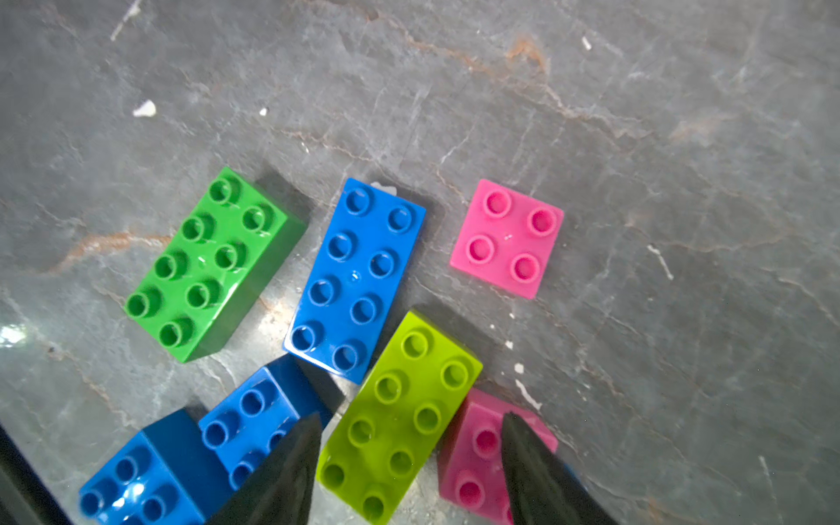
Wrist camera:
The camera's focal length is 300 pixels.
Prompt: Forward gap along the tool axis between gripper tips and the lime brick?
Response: ~0.8 centimeters.

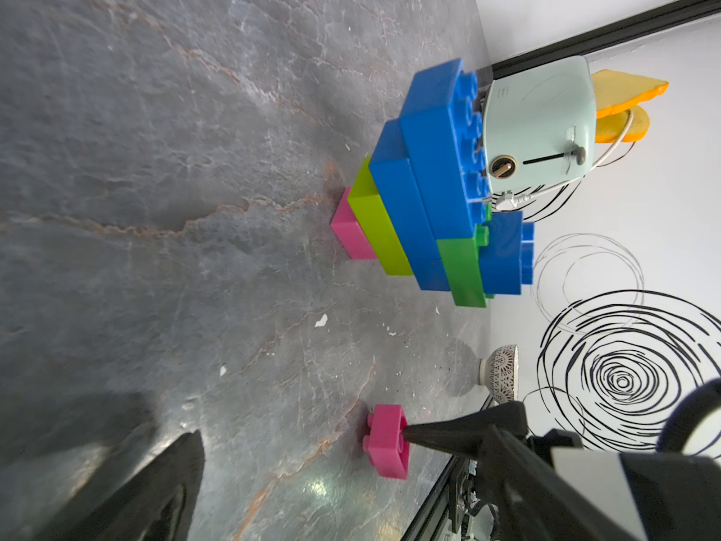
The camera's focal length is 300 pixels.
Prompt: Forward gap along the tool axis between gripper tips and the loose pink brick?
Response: ~6.5 centimeters.

